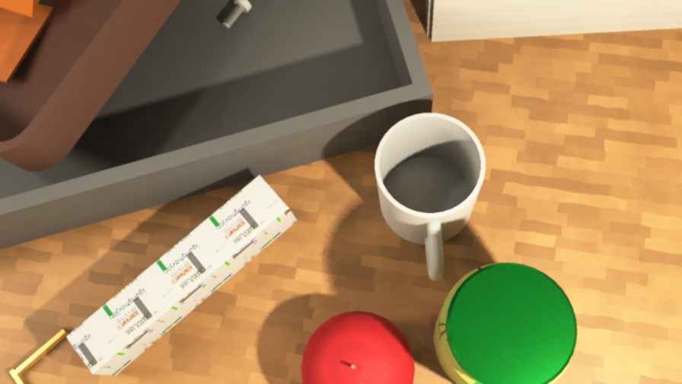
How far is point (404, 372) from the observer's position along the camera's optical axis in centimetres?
47.9

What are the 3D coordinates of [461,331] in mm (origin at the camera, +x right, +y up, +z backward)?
(71, -82, -409)

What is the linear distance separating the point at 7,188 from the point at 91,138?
0.08 meters

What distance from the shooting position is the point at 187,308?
1.811 ft

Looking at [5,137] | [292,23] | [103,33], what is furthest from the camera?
[292,23]

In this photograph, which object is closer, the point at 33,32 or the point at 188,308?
the point at 188,308

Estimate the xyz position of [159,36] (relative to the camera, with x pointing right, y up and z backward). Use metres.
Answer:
(-0.165, 0.141, -0.634)

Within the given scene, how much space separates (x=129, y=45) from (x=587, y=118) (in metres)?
0.38

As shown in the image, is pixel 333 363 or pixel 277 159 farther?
pixel 277 159

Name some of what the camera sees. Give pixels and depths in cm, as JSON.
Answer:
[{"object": "bolt", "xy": [237, 11], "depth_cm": 62.2}, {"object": "mug", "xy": [429, 180], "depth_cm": 57.2}, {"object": "jar", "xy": [505, 328], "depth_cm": 40.8}, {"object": "hex key", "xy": [36, 356], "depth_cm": 56.1}]

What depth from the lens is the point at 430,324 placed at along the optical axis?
545 mm

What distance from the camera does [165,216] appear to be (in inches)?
23.21

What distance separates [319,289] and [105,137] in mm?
233

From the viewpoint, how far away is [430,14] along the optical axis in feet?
1.90

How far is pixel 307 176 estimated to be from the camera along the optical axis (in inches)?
23.13

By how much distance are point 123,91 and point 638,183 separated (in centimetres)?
44.6

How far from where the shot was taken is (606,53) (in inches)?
23.33

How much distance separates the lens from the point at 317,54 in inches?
24.18
